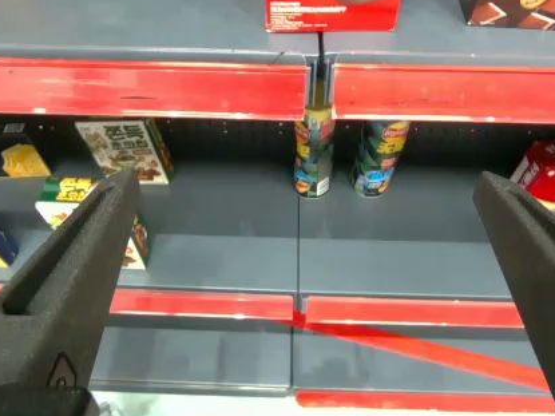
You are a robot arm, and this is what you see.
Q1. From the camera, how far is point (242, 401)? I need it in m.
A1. The camera sees point (242, 401) at a depth of 1.022 metres.

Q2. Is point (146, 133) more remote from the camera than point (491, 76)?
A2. yes

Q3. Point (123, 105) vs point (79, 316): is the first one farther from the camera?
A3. yes

